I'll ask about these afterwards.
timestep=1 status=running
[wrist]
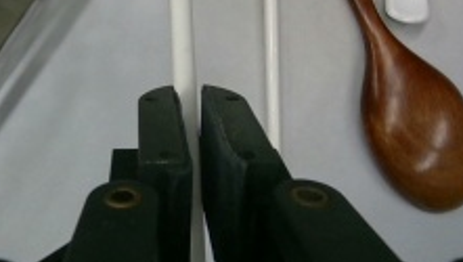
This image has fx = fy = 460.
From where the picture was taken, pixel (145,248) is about 5.8 cm away.
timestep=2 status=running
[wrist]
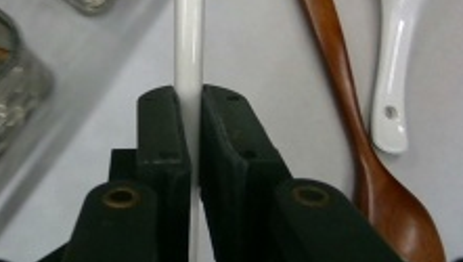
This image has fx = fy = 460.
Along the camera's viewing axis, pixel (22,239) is 20.2 cm out.
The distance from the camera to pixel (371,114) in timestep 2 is 23.7 cm.
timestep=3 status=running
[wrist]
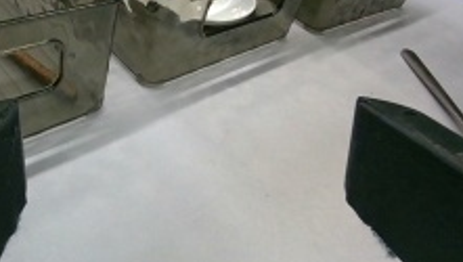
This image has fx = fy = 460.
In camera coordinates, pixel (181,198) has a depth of 23.4 cm.
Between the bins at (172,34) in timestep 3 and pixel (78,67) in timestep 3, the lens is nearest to pixel (78,67) in timestep 3.
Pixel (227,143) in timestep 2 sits 7.7 cm from the camera.
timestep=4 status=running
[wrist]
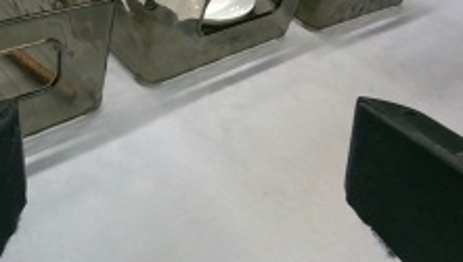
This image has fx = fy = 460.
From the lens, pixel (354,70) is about 37.1 cm away.
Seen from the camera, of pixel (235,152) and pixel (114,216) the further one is pixel (235,152).
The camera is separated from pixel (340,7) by 39.8 cm.
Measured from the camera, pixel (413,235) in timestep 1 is 20.4 cm away.
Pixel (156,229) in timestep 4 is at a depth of 21.6 cm.
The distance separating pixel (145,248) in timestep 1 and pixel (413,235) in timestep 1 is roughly 17.0 cm.
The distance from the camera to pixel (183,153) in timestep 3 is 25.6 cm.
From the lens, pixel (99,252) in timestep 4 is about 19.9 cm away.
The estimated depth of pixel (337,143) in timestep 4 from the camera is 30.1 cm.
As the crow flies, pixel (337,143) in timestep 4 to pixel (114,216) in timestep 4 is 15.3 cm.
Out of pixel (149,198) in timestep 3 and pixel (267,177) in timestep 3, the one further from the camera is pixel (267,177) in timestep 3.
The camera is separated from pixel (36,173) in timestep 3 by 21.7 cm.
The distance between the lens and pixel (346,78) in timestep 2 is 23.2 cm.
